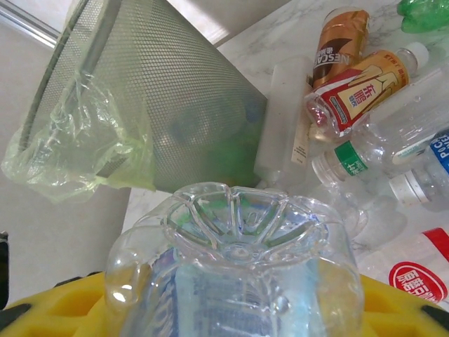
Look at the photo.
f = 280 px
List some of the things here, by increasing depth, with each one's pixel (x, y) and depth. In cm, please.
- translucent plastic bag: [85, 142], 24.1 cm
- mesh trash bin: [130, 93], 24.5 cm
- brown Nescafe can: [343, 38], 33.3 cm

